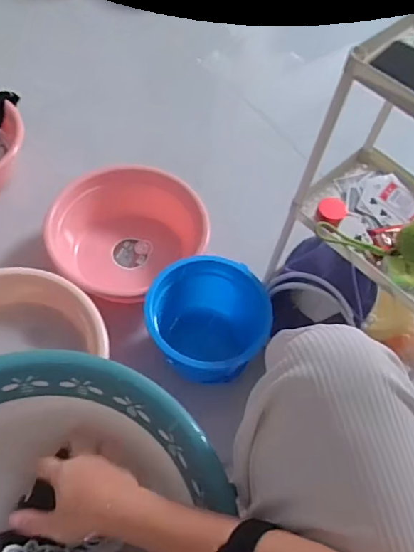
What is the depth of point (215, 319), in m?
0.767
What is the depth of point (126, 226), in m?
0.915
